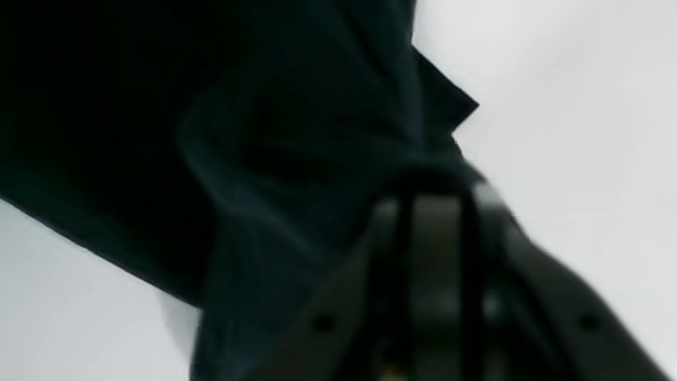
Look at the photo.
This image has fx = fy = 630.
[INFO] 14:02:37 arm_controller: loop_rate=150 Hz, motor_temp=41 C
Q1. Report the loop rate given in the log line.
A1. The loop rate is 150 Hz.

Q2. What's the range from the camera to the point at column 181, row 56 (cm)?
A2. 32

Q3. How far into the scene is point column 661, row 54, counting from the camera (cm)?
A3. 42

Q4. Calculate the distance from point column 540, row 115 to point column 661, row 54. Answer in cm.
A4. 11

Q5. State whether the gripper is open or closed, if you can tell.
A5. can't tell, too dark and blurry

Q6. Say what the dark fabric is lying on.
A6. a plain white surface

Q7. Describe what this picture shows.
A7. A close-up view of a dark, greenish-black piece of fabric bunched up on a white surface, with a blurry dark gripper at the bottom.

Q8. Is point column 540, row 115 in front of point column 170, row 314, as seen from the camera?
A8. no

